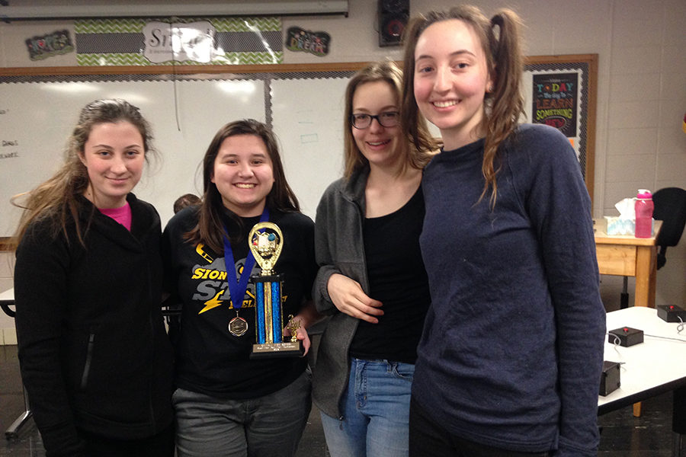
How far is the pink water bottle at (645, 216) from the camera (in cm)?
313.1
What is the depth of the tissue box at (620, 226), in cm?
324.4
